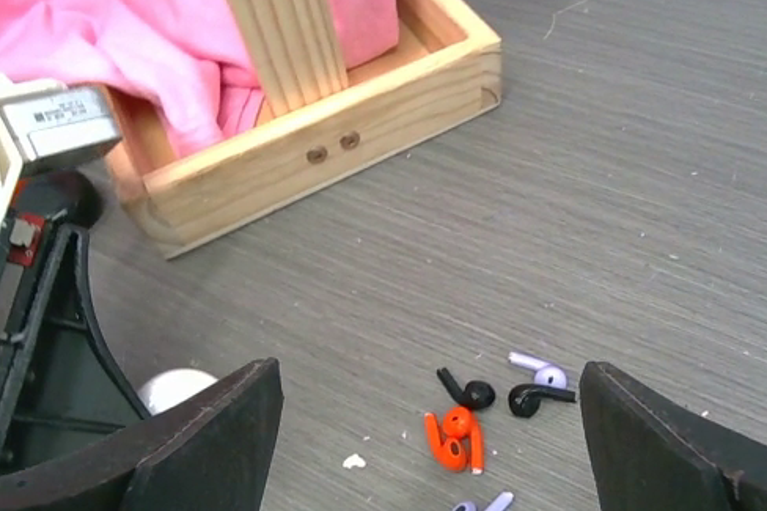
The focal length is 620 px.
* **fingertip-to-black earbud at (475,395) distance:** 15.3 cm
